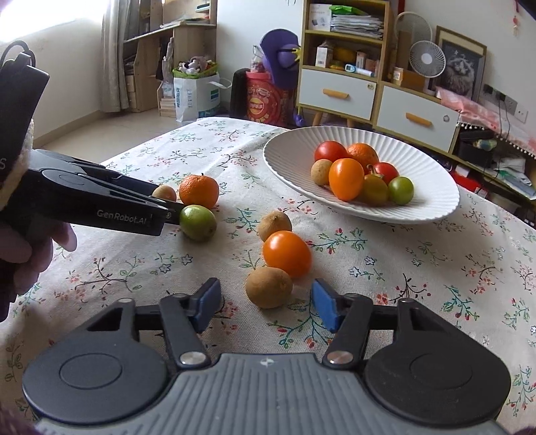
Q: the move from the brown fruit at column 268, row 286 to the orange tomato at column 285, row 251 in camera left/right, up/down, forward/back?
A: right 1.1 centimetres, up 1.9 centimetres, forward 1.9 centimetres
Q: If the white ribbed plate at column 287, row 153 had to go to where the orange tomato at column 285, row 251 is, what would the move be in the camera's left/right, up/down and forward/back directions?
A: left 1.1 centimetres, down 9.7 centimetres, back 10.4 centimetres
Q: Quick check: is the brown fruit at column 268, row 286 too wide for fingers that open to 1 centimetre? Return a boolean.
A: true
